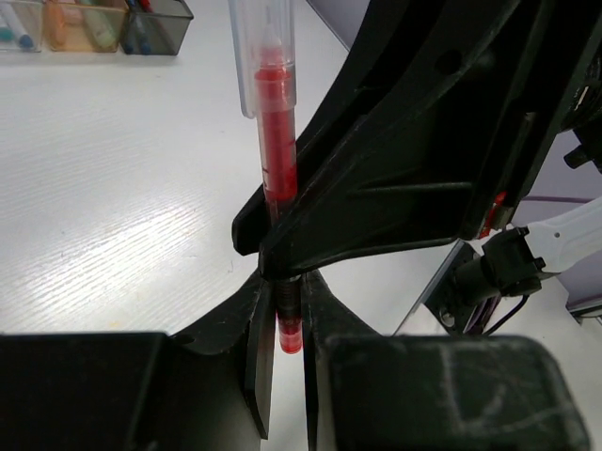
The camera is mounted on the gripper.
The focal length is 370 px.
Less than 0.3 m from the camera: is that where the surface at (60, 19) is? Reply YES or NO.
NO
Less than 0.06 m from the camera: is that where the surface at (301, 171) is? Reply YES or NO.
NO
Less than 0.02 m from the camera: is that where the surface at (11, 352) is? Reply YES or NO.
NO
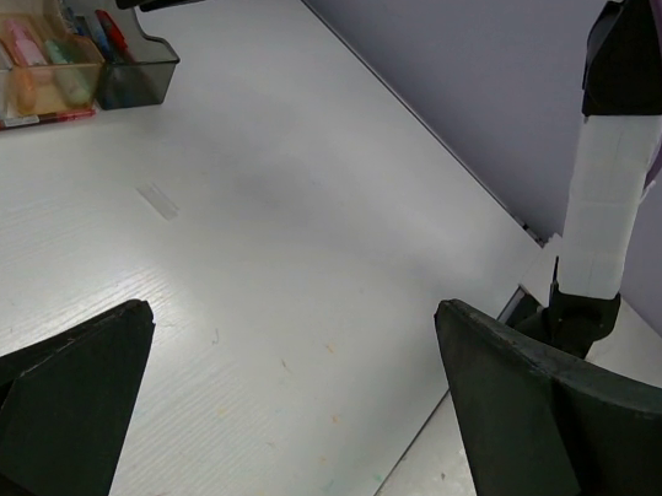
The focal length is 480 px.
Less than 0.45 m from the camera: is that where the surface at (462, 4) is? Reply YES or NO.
NO
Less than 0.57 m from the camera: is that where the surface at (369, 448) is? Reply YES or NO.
YES
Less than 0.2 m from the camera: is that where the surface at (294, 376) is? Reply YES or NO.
NO
